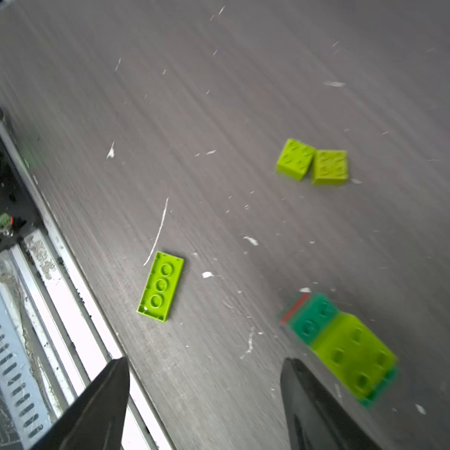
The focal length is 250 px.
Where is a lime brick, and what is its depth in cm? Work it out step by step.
Position in the image: (167, 266)
Opposite edges: (147, 282), (174, 291)
Size in the image = √((174 - 147)² + (291 - 282)²) = 28 px
Actual size ≈ 3.2 cm
Depth = focal length · actual size / size in the image = 250 · 3.2 / 28 = 28.6 cm
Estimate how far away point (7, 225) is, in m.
0.296
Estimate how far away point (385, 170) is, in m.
0.284
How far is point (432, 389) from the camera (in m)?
0.234
